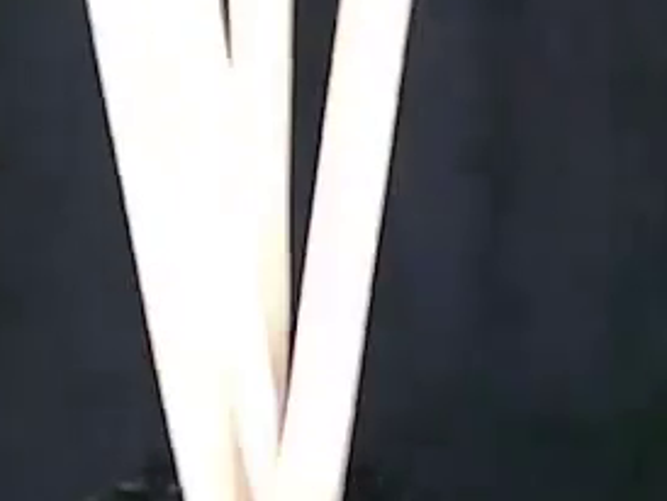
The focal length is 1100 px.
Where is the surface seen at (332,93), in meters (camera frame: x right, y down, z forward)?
(0.000, -0.017, 0.123)

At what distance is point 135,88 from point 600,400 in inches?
2.76

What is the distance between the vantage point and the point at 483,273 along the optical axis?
135mm

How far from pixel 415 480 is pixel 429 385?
0.01 metres

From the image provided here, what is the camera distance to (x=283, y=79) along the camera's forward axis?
0.400 feet

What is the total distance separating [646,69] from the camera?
127mm

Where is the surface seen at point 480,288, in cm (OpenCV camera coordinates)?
(1.8, 0.5, 13.6)

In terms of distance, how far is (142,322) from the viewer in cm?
13.7

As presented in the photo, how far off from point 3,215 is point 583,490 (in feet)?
0.27

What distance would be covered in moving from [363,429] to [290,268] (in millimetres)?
28

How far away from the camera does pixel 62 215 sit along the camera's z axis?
13.2 centimetres

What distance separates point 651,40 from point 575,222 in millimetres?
22

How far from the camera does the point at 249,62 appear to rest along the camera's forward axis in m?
0.12

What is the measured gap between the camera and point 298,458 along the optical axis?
12.0cm

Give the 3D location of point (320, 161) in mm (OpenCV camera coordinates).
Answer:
(-2, -10, 124)

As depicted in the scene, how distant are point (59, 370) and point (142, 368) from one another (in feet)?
0.03

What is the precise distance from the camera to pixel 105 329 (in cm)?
13.7

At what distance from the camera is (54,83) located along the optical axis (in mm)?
126
